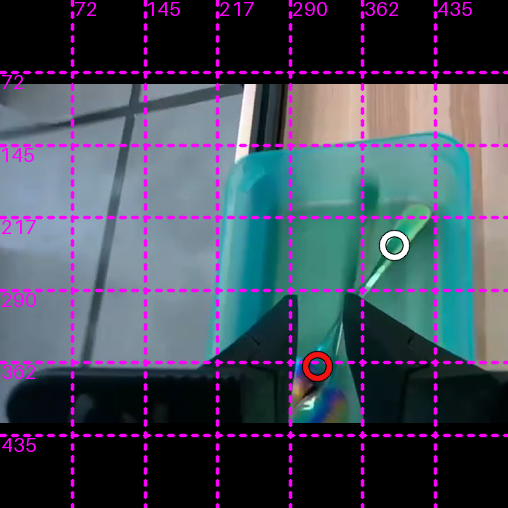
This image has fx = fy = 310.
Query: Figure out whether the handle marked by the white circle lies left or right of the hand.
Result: right
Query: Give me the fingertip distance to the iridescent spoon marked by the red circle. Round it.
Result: 10 centimetres
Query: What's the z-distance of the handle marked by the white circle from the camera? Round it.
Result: 19 centimetres
